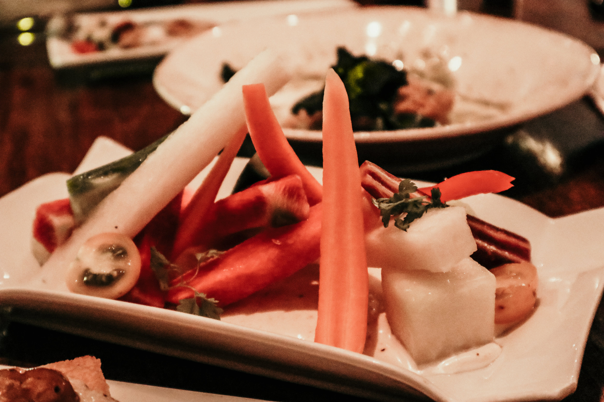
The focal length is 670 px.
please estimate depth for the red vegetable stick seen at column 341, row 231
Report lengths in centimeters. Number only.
22.2
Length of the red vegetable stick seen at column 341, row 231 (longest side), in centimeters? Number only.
9.3
